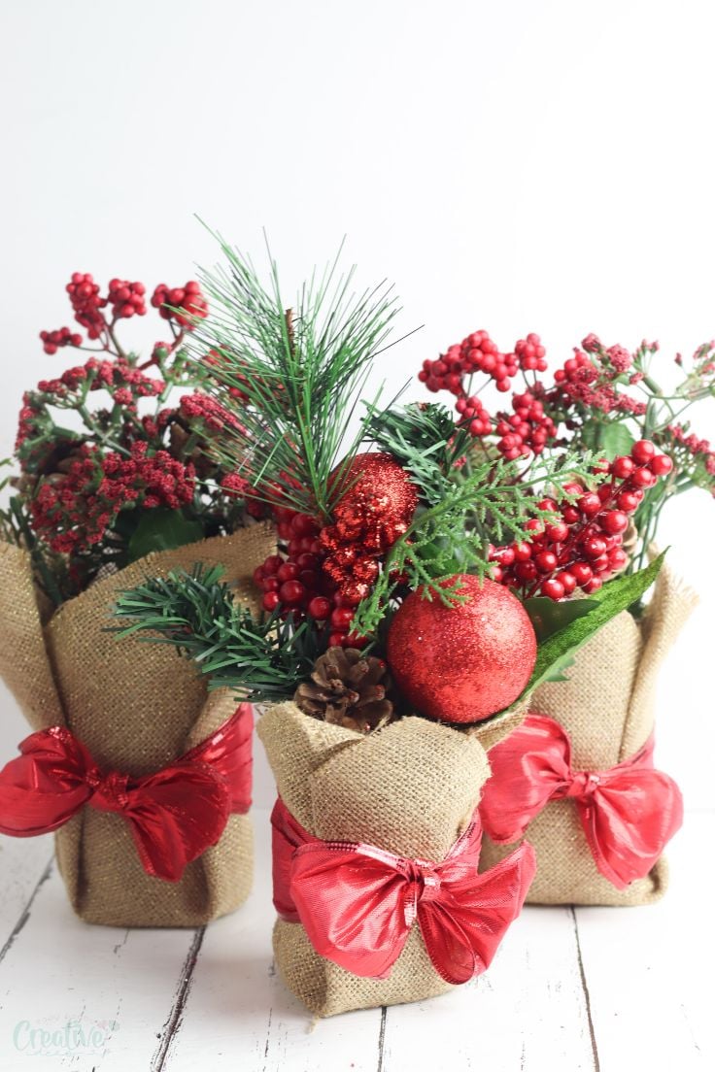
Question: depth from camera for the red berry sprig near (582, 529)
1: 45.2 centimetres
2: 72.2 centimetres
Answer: 2

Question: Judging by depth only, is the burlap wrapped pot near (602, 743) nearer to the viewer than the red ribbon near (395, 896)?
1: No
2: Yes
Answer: 1

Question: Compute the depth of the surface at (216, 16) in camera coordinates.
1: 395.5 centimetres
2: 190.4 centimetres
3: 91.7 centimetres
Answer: 3

